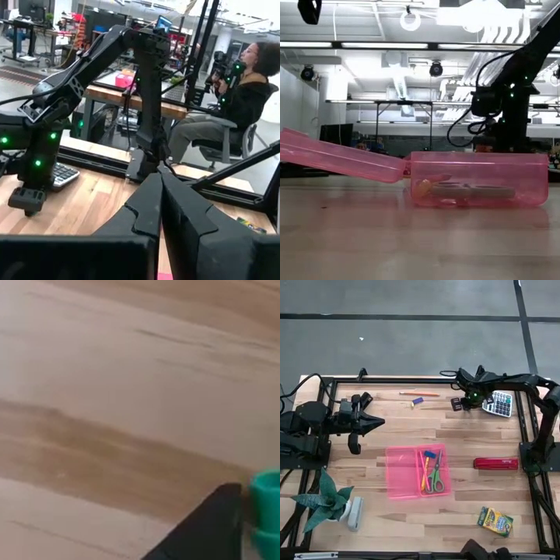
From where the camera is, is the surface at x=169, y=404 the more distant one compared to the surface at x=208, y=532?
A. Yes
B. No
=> A.
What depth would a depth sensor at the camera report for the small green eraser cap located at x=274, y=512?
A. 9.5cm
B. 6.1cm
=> A.
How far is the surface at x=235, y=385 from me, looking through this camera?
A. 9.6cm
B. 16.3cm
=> A.
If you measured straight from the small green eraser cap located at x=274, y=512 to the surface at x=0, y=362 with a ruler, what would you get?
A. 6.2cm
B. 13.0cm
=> A.
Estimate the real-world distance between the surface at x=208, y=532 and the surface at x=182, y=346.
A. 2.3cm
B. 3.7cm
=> B.
